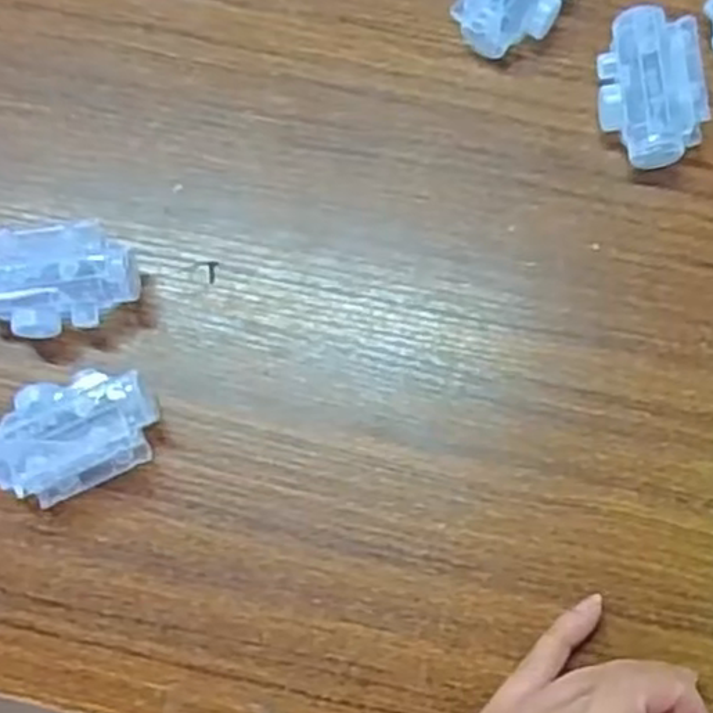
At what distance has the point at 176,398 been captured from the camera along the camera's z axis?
41.3cm

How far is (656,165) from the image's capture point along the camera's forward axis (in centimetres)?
41.8

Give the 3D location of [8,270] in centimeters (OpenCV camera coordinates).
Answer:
(-14.8, -3.6, 41.0)

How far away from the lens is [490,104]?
44.4cm

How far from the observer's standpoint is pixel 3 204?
1.459ft

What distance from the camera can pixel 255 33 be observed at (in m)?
0.47

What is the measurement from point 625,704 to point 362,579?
12.0cm

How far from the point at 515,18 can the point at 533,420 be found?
0.19 meters

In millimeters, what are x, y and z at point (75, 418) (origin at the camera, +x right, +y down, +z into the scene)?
(-114, 26, 384)

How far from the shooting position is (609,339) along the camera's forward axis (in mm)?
402

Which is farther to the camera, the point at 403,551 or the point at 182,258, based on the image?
the point at 182,258

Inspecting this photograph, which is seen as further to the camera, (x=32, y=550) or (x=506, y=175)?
(x=506, y=175)

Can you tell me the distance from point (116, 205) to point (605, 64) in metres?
0.23

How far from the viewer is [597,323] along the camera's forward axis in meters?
0.41

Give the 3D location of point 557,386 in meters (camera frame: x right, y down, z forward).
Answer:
(0.088, 0.014, 0.399)

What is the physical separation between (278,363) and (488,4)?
0.19 m

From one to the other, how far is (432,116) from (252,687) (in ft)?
0.88

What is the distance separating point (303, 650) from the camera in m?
0.38

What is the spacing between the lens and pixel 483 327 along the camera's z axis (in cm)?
41.0

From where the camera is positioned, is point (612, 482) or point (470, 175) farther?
point (470, 175)

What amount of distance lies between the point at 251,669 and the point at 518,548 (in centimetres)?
12.1
